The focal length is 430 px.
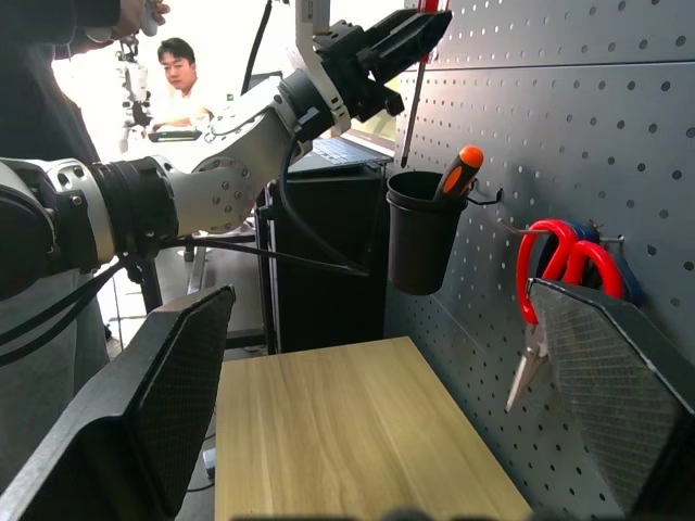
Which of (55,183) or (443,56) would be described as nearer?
(55,183)

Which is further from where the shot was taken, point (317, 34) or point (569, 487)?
point (569, 487)

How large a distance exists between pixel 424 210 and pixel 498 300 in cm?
12.4

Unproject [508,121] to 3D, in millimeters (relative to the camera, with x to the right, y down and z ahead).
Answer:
(153, -128, 389)

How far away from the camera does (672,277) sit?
0.816 feet

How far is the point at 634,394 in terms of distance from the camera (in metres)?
0.069

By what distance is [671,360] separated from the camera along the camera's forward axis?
66 millimetres

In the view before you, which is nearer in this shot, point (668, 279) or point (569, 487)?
point (668, 279)

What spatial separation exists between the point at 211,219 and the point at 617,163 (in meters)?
0.272

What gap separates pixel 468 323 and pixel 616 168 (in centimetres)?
25.6

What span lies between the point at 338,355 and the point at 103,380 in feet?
1.870

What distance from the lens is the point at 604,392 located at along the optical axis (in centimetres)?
7.7

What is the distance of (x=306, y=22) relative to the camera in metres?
0.263

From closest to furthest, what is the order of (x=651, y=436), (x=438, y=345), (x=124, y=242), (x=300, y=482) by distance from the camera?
1. (x=651, y=436)
2. (x=124, y=242)
3. (x=300, y=482)
4. (x=438, y=345)

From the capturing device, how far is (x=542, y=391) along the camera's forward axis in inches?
14.68

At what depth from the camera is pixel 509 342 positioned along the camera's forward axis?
41.6cm

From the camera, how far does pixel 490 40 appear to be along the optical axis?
40.6 cm

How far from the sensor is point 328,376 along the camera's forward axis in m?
0.577

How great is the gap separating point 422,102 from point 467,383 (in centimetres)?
36.6

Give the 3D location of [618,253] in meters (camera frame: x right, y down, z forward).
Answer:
(0.185, -0.005, 0.285)

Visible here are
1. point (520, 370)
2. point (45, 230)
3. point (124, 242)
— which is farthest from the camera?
point (520, 370)

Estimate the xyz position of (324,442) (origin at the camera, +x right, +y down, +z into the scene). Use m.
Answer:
(-0.020, 0.200, 0.470)

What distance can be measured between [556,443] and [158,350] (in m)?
0.387
